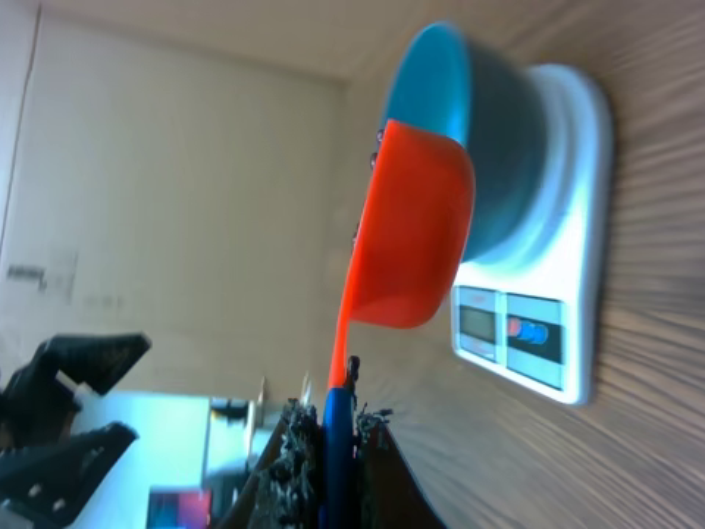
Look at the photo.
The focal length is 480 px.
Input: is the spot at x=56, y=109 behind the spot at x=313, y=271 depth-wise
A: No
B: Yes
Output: A: No
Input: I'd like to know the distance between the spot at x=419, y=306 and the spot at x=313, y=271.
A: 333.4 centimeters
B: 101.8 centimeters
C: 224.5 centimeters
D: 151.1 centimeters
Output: B: 101.8 centimeters
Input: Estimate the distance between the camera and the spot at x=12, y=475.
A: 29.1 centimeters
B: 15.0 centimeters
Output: A: 29.1 centimeters
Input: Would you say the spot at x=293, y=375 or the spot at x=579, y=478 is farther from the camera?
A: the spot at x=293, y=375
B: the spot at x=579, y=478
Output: A: the spot at x=293, y=375
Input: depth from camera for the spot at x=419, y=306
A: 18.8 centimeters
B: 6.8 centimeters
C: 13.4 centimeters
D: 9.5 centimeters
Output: C: 13.4 centimeters
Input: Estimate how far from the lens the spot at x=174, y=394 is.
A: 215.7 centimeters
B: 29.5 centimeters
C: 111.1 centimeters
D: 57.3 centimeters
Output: C: 111.1 centimeters
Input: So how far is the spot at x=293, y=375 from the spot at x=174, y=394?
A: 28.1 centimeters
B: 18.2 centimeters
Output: A: 28.1 centimeters
